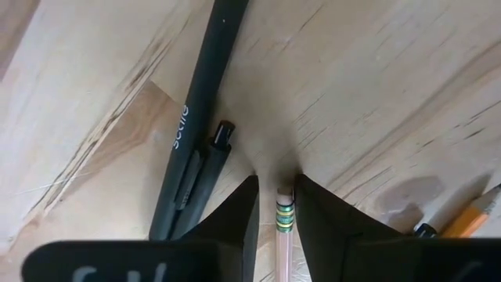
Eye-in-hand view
(1) fingers to the pencil located at <466, 223> how far
No need to be exact. Don't use digits.
Solution: seventy-nine millimetres
(2) From fingertips to the black pen, what's the distance? No need to be exact. Don't use digits.
Solution: thirty-seven millimetres
